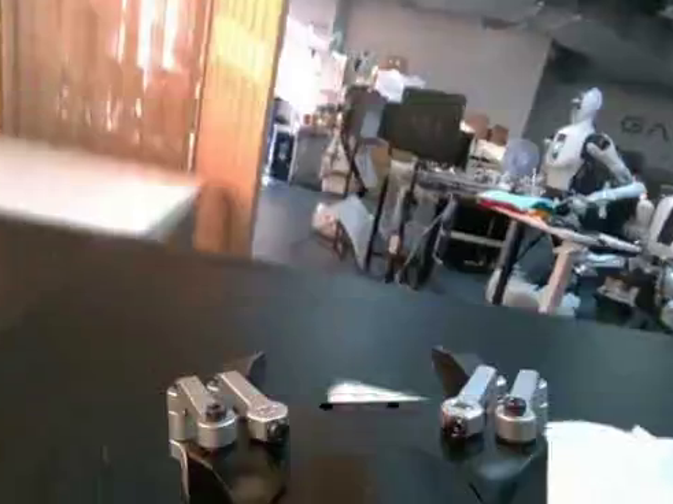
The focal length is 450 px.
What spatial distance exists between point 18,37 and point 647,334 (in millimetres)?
1525

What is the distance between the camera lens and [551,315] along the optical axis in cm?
65.9

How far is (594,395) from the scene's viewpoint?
45.4 cm

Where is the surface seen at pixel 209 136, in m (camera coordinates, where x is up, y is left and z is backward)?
(0.324, 0.358, -1.261)

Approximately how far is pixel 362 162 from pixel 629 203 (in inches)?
84.90

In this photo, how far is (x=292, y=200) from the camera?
5548mm

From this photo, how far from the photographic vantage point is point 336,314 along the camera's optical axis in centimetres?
50.5

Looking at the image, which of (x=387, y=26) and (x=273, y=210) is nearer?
(x=273, y=210)

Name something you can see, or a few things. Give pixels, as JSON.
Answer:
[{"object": "small pale scrap", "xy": [368, 396]}, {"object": "white shirt", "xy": [643, 466]}]

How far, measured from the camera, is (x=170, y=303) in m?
0.443

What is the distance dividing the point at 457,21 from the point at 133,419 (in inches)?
289.57

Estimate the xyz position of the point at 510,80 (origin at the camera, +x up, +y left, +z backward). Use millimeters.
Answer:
(2532, -2560, -6675)

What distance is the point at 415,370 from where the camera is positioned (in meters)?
0.426

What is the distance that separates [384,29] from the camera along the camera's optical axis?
6640 millimetres

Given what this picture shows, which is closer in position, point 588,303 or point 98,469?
point 98,469

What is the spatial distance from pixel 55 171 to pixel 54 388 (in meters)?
0.707

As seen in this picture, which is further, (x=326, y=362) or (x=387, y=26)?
(x=387, y=26)

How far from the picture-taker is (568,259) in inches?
72.58
